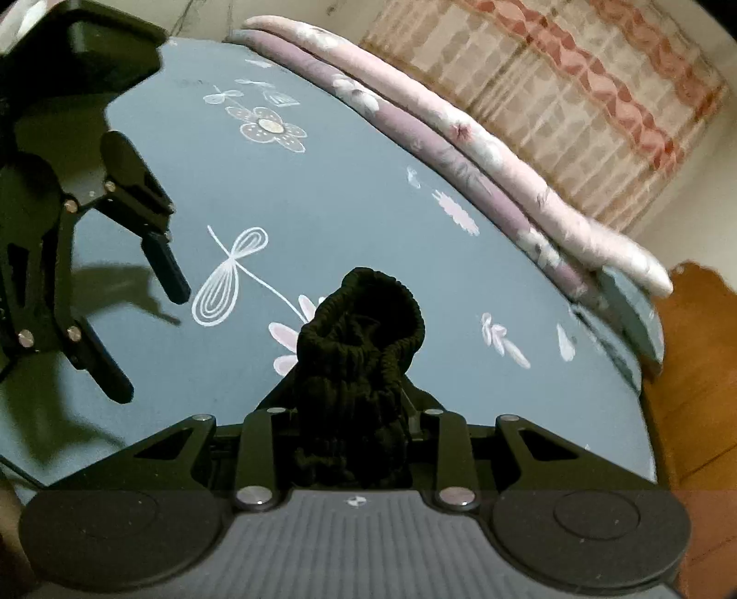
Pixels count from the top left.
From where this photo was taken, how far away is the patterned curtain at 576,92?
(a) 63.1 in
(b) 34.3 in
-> (a)
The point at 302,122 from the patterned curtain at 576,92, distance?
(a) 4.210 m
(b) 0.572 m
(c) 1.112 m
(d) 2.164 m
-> (d)
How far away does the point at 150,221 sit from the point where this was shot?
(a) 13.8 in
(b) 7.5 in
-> (b)
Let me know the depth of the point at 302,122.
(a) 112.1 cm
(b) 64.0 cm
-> (b)
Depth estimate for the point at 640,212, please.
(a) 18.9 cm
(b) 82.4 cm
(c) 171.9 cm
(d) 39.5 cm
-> (c)
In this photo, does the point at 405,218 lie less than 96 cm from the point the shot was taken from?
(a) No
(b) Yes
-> (b)
